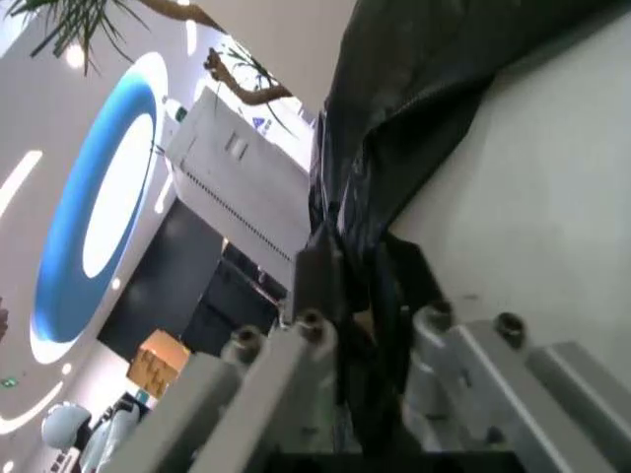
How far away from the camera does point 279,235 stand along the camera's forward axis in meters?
1.422
